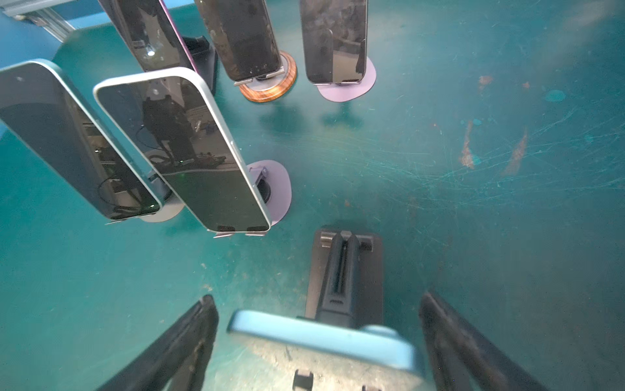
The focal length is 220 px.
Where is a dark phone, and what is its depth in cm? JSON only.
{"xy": [237, 22], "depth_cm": 25.2}
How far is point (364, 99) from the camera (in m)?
0.29
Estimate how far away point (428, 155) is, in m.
0.24
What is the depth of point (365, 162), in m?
0.26
